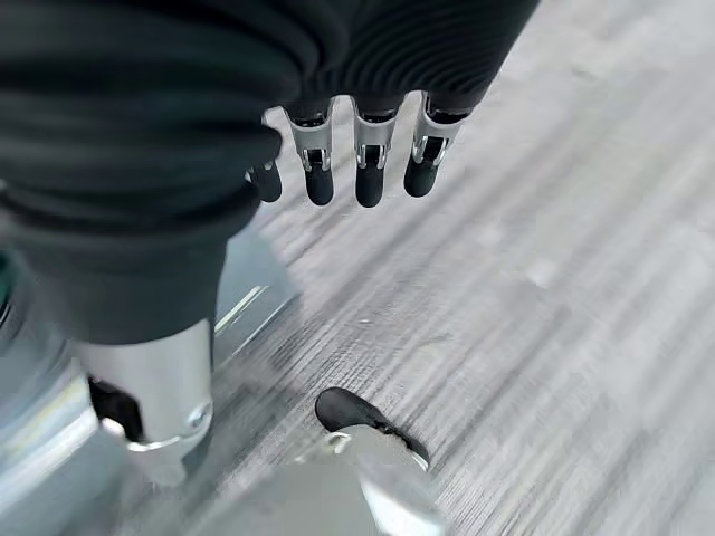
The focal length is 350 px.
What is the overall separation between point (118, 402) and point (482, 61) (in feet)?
0.366

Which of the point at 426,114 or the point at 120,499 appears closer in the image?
the point at 426,114

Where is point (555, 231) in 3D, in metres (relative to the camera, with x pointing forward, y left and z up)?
(0.618, -0.377, 0.093)

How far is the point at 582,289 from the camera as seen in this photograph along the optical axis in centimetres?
58.6

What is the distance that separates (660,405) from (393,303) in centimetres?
42.5

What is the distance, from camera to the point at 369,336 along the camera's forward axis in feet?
1.902

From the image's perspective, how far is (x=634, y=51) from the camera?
0.734m

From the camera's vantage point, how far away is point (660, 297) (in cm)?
57.3

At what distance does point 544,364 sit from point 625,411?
128mm

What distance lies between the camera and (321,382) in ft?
1.836

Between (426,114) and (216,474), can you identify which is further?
(216,474)

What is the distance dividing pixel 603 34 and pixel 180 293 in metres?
1.066

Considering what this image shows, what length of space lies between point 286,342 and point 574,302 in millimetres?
479

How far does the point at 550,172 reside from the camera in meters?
0.654

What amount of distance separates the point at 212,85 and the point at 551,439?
0.635 meters

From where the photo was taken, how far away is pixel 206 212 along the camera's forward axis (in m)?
0.065

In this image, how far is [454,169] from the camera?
0.671 metres

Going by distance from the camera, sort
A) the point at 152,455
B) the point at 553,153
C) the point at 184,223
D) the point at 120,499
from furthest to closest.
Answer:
the point at 553,153
the point at 120,499
the point at 152,455
the point at 184,223

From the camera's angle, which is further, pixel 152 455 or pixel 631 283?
pixel 631 283

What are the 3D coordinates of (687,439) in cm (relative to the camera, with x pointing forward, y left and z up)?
(50.7, -50.8, -22.7)

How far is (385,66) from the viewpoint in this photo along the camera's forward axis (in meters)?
0.076

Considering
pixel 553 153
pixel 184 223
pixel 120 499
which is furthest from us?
pixel 553 153

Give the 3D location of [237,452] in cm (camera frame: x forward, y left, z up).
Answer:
(52.8, 15.4, -25.1)
